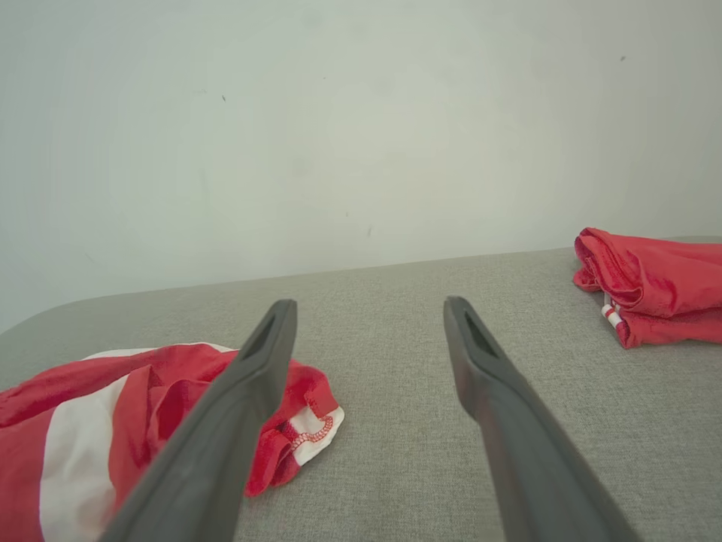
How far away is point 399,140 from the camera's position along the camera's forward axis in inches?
22.92

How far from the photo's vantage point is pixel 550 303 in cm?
32.3

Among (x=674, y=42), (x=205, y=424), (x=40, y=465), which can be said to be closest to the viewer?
(x=205, y=424)

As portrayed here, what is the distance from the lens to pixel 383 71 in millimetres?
552

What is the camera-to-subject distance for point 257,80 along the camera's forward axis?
0.59 metres

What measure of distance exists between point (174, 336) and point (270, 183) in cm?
33.5

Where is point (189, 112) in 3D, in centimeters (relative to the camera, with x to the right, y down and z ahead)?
(-27.6, -25.5, 62.8)

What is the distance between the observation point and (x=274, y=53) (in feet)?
1.88

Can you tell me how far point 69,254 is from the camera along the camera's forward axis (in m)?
0.79

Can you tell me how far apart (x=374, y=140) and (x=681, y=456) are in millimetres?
533

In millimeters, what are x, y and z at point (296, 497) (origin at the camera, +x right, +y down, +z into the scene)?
(-37, 130, 203)

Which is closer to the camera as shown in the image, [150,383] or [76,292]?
[150,383]

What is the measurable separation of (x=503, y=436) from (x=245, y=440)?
0.05m

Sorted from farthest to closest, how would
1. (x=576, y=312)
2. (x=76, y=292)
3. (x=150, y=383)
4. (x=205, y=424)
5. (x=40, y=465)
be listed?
(x=76, y=292) → (x=576, y=312) → (x=150, y=383) → (x=40, y=465) → (x=205, y=424)

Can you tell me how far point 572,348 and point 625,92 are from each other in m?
0.44

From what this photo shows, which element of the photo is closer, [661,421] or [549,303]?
[661,421]

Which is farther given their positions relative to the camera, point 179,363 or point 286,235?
point 286,235

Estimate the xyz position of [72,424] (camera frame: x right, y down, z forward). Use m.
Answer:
(-0.167, 0.089, 0.211)

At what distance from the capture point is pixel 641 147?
51.9cm

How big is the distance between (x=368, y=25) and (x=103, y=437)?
1.863 ft

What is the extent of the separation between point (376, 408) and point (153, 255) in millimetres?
661

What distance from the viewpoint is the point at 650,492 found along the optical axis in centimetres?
16.5

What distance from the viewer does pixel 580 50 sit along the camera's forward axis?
49.6 centimetres
